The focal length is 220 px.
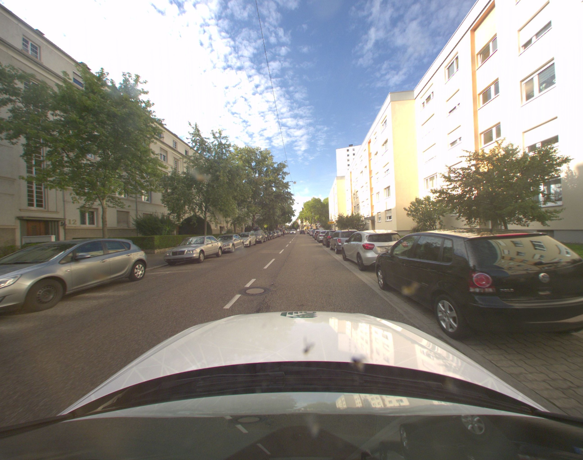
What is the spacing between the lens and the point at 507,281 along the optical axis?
2572 mm

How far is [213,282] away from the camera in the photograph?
20.8 ft

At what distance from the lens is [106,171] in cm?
1020

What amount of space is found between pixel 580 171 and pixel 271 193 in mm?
45847

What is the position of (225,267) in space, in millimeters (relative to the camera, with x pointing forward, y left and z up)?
(8820, 2816, -1564)

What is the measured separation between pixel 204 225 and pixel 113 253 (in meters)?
22.4

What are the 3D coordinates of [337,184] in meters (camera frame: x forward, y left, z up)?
(61.34, -11.73, 12.18)

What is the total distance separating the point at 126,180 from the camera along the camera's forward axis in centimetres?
1359

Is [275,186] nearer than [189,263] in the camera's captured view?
No

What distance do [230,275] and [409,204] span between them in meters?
22.3

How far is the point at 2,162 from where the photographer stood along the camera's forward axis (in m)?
13.6

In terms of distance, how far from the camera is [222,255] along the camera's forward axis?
14335mm

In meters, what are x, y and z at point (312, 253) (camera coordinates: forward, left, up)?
(14.45, -1.14, -1.61)

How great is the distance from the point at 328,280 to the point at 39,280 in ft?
21.8

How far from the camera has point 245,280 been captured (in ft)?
21.5

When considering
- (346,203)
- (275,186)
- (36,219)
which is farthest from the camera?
(346,203)

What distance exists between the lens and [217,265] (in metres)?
9.45

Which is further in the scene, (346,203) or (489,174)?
(346,203)

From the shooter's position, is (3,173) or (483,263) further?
(3,173)

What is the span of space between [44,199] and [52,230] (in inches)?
89.6

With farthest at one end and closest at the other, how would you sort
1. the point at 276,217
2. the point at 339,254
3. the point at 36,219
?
1. the point at 276,217
2. the point at 36,219
3. the point at 339,254

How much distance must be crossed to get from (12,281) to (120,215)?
73.2ft

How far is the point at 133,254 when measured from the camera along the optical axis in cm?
711
